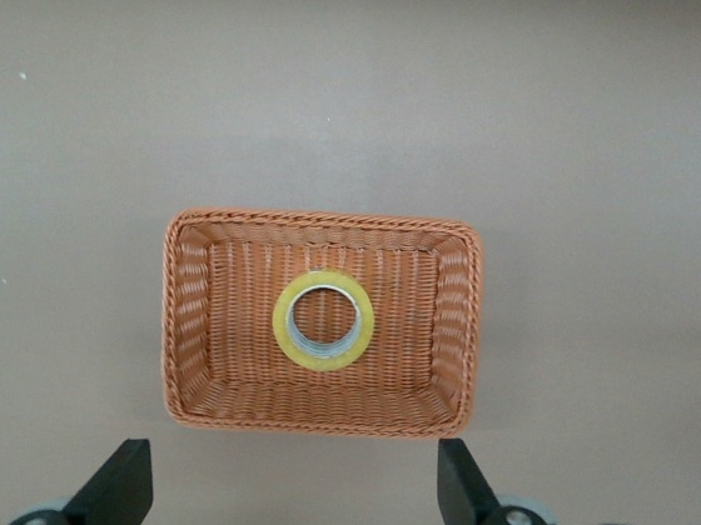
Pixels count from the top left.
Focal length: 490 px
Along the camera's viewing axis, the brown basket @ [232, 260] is 58cm out.
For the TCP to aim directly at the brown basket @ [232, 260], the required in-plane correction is 10cm to the left and 3cm up.
